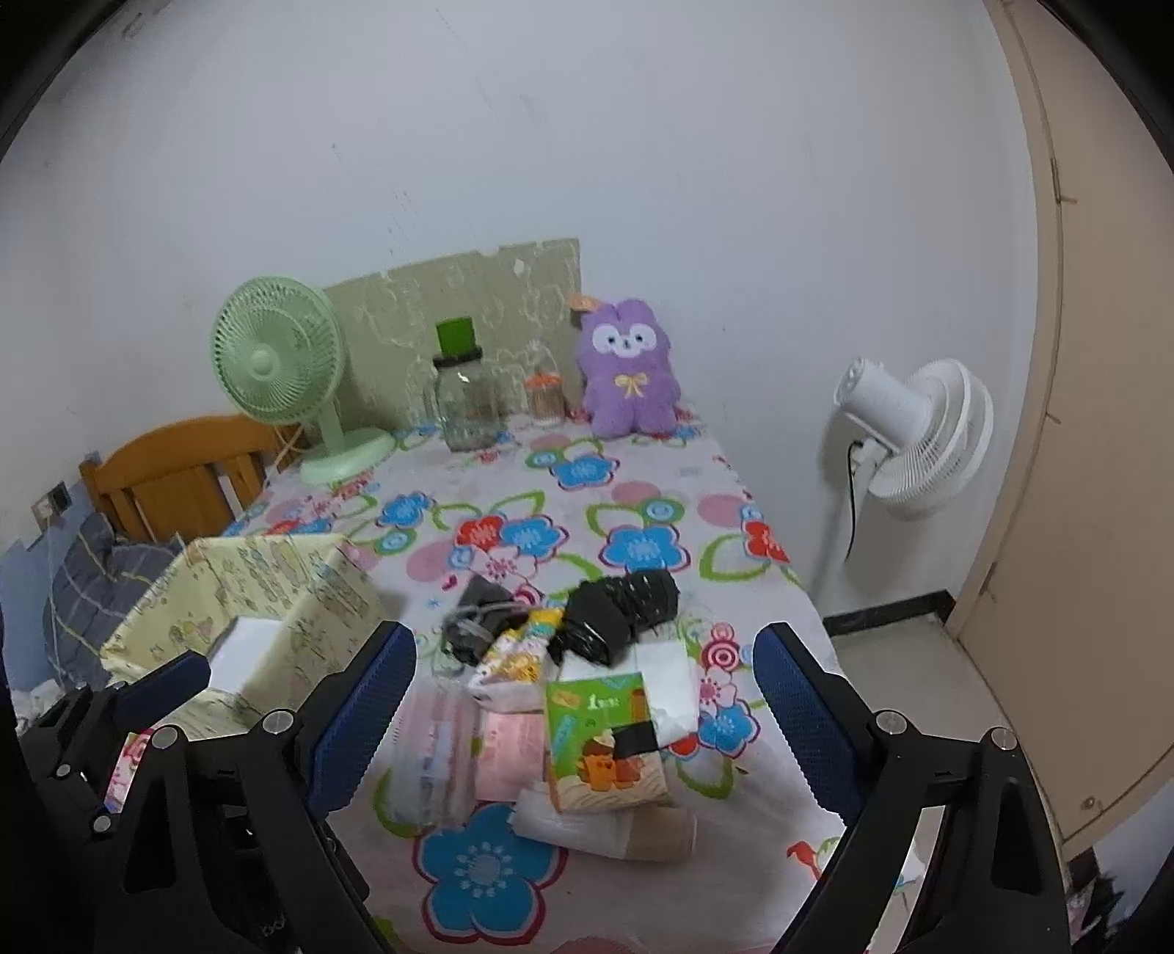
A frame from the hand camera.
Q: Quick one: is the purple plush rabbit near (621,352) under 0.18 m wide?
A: Yep.
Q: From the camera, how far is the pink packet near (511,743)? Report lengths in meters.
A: 0.238 m.
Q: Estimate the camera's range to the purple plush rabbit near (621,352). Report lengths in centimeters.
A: 60.0 cm.
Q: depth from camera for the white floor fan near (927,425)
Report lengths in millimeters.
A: 545 mm.
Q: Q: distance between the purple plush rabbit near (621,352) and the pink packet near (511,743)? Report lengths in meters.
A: 0.512 m.
